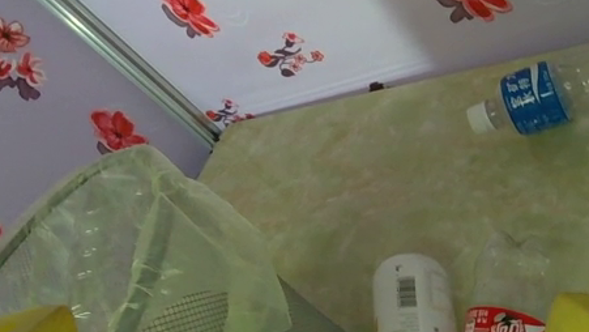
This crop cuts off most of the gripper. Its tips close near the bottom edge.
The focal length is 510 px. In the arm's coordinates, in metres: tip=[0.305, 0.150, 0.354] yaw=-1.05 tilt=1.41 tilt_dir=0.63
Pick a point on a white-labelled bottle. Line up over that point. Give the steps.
White-labelled bottle: at (414, 313)
Where the gripper would land: below the picture
Gap right in the picture ≈ -0.093 m
Gap up in the picture ≈ 0.184 m
Picture right, in the arm's axes = (cos(yaw), sin(yaw)) = (cos(-1.05), sin(-1.05)) = (0.498, -0.867)
Picture up, in the arm's axes = (-sin(yaw), cos(yaw)) = (0.867, 0.498)
Move = gap right · picture right + gap up · picture up = -0.093 · (0.498, -0.867) + 0.184 · (0.867, 0.498) = (0.113, 0.172) m
Goal = tip + move = (0.305, 0.150) + (0.113, 0.172) = (0.418, 0.322) m
Distance to move = √(0.113² + 0.172²) = 0.206 m
Lined up before the move (within 0.02 m)? 0.206 ≥ 0.02, so no
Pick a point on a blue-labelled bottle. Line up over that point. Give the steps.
Blue-labelled bottle: at (540, 99)
Where the gripper would land: below the picture
Gap right in the picture ≈ 0.073 m
Gap up in the picture ≈ 0.342 m
Picture right, in the arm's axes = (cos(yaw), sin(yaw)) = (cos(-1.05), sin(-1.05)) = (0.498, -0.867)
Picture up, in the arm's axes = (-sin(yaw), cos(yaw)) = (0.867, 0.498)
Move = gap right · picture right + gap up · picture up = 0.073 · (0.498, -0.867) + 0.342 · (0.867, 0.498) = (0.333, 0.107) m
Goal = tip + move = (0.305, 0.150) + (0.333, 0.107) = (0.638, 0.257) m
Distance to move = √(0.333² + 0.107²) = 0.350 m
Lined up before the move (within 0.02 m)? 0.350 ≥ 0.02, so no
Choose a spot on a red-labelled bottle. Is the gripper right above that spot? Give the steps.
Red-labelled bottle: at (507, 327)
Where the gripper would land: below the picture
Gap right in the picture ≈ -0.029 m
Gap up in the picture ≈ 0.148 m
Picture right, in the arm's axes = (cos(yaw), sin(yaw)) = (cos(-1.05), sin(-1.05)) = (0.498, -0.867)
Picture up, in the arm's axes = (-sin(yaw), cos(yaw)) = (0.867, 0.498)
Move = gap right · picture right + gap up · picture up = -0.029 · (0.498, -0.867) + 0.148 · (0.867, 0.498) = (0.114, 0.099) m
Goal = tip + move = (0.305, 0.150) + (0.114, 0.099) = (0.419, 0.249) m
Distance to move = √(0.114² + 0.099²) = 0.151 m
Lined up (within 0.02 m)? 0.151 ≥ 0.02, so no
